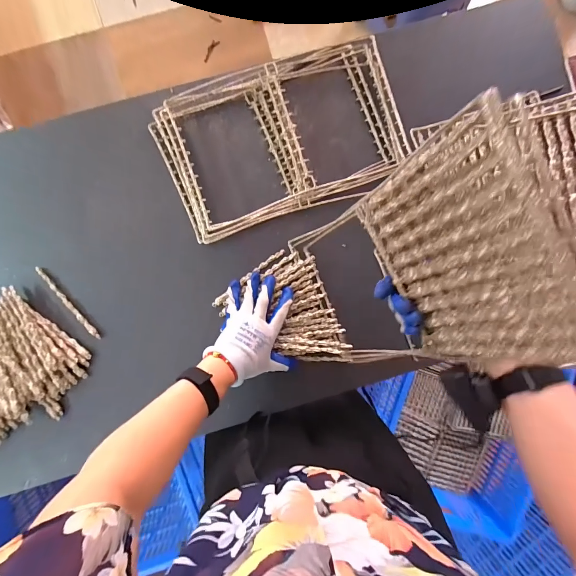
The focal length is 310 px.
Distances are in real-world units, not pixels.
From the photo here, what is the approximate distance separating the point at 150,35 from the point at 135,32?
5.5 centimetres

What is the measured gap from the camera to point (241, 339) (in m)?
0.480

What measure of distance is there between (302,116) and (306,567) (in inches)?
23.00

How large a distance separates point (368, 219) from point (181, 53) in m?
1.285

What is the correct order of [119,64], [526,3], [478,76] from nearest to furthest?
[526,3] < [478,76] < [119,64]

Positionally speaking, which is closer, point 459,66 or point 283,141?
point 283,141

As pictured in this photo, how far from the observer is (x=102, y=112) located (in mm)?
494

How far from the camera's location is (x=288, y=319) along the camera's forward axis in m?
0.527

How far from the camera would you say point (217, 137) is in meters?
0.538

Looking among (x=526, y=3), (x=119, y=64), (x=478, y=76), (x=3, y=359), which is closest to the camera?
(x=3, y=359)

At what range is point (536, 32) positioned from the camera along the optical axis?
0.564m

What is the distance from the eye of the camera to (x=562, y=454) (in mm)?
288

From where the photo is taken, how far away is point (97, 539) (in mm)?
221

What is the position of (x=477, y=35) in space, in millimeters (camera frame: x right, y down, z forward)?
(384, -512, 630)

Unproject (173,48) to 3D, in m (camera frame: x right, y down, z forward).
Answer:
(-0.447, -0.931, 1.209)

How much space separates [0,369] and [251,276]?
43.4cm

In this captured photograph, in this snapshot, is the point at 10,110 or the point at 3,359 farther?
the point at 10,110

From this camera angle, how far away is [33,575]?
0.193m

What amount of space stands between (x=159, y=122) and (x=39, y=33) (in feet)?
3.876

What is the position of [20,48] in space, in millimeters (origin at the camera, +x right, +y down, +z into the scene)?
(-995, -890, 1154)

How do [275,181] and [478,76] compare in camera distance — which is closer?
[275,181]

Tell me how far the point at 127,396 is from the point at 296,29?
139.3 centimetres

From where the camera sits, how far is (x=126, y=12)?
118.0cm
